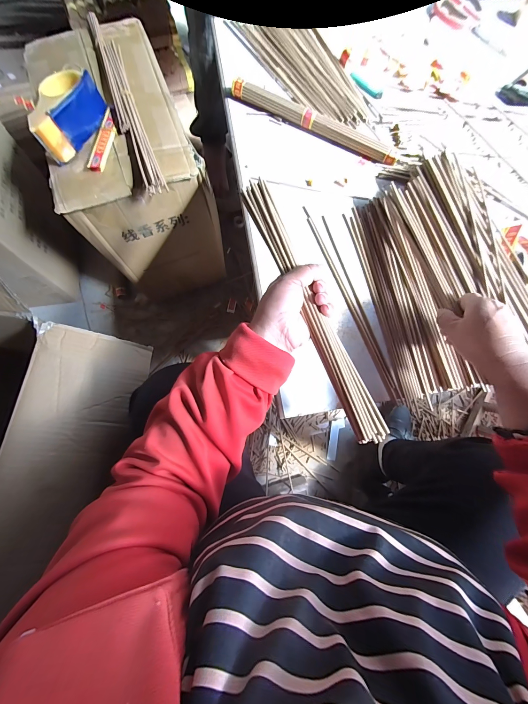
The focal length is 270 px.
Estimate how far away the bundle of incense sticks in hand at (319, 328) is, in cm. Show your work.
Edge pixels: (247, 185), (376, 444)
Real size ≈ 32.2 cm
Apparent size = √((376 - 247)² + (444 - 185)²) = 289 px
Depth = focal length × real size / apparent size = 270 × 32.2 / 289 = 30.1 cm
